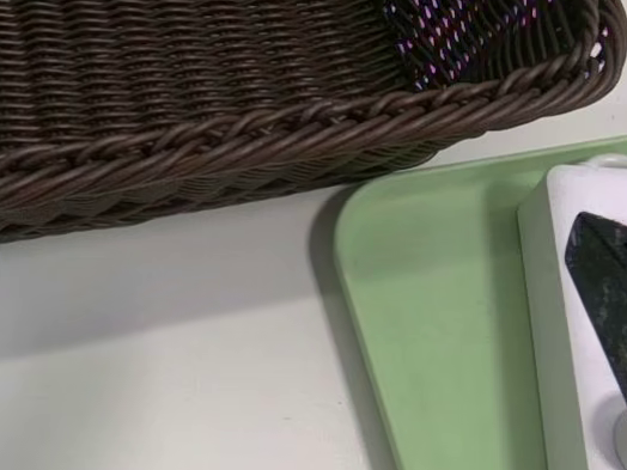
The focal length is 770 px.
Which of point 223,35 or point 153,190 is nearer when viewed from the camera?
point 153,190

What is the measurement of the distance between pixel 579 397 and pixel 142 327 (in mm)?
161

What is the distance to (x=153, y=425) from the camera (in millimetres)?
281

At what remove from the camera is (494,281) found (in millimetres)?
329

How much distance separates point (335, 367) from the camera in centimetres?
30.3

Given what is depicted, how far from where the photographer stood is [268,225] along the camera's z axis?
0.329 metres

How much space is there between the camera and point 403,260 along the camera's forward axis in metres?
0.327

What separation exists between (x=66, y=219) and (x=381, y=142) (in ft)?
0.433

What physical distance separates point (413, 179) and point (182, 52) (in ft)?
0.392

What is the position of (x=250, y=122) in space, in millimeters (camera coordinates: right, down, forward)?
(-19, -33, 231)

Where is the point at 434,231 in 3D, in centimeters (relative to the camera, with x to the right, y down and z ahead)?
(5.0, -0.1, 33.5)

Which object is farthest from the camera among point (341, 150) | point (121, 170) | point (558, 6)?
point (558, 6)

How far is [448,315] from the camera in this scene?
318 millimetres

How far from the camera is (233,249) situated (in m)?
0.321

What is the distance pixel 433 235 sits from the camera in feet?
1.097

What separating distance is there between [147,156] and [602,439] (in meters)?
0.178

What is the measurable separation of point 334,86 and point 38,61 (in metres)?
0.133

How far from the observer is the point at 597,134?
0.375m

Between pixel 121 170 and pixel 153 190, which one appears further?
pixel 153 190

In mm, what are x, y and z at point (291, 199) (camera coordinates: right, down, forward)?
(-10, -15, 337)

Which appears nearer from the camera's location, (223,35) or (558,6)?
(558,6)

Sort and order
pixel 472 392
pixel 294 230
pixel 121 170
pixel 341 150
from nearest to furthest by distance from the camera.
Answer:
pixel 121 170
pixel 341 150
pixel 472 392
pixel 294 230

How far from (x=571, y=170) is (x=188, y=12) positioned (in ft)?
0.603
